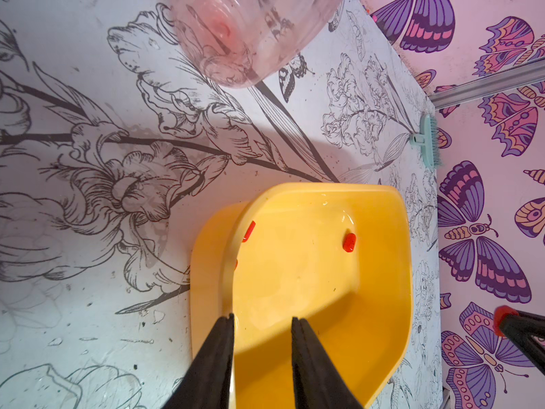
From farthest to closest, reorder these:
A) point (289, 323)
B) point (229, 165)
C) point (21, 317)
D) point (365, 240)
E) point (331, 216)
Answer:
point (365, 240) > point (331, 216) > point (289, 323) > point (229, 165) > point (21, 317)

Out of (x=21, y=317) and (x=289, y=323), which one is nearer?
(x=21, y=317)

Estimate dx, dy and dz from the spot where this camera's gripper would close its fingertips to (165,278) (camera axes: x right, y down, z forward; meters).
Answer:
(-0.065, -0.005, 0.048)

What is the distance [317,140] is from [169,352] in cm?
22.8

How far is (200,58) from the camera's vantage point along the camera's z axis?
16.5 cm

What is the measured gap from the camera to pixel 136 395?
5.17 inches

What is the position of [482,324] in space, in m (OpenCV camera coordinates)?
(0.510, 0.273, 0.580)

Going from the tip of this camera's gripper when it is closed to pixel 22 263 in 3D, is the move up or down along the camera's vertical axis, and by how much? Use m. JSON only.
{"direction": "up", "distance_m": 0.023}

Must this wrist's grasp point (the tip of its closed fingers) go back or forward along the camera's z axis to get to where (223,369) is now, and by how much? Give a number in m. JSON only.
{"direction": "back", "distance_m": 0.024}

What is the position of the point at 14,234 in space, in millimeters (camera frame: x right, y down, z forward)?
(-118, 13, 100)

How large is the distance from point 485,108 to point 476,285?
419 millimetres

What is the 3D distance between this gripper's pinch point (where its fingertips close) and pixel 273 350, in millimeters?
125

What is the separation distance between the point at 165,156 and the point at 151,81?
0.148ft

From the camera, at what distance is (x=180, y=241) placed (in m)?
0.152

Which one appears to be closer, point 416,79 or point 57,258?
point 57,258

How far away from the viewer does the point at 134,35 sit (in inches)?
5.35

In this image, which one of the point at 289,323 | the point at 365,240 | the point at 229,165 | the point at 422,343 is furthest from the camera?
the point at 422,343

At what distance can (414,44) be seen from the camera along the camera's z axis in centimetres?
47.7

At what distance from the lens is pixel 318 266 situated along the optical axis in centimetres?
24.2

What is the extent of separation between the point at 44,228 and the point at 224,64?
0.153m

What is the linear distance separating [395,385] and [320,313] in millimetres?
268

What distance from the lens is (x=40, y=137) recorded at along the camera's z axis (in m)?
0.107

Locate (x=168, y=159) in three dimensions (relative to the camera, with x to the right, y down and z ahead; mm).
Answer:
(-69, -28, 148)

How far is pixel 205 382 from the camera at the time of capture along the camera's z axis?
6.1 cm

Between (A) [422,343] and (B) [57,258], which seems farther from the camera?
(A) [422,343]

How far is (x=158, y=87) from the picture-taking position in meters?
0.145

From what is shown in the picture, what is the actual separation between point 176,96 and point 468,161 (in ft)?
2.427
